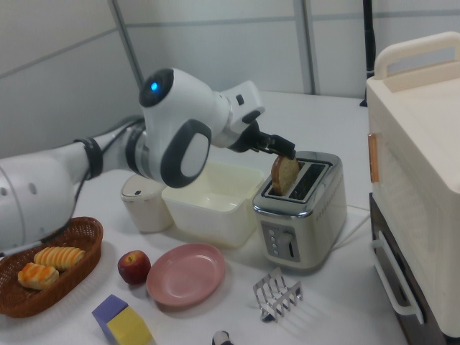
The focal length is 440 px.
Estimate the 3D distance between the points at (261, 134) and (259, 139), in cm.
1.1
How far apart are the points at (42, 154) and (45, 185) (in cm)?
6.6
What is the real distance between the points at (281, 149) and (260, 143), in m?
0.04
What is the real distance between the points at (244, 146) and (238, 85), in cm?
11.1
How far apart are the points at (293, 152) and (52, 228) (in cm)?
49.4
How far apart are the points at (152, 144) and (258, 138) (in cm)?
22.2
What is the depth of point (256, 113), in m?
0.74
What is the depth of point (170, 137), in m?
0.66
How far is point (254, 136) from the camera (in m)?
0.80
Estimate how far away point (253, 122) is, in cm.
80.0
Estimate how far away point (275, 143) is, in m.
0.80
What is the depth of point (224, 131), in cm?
73.4
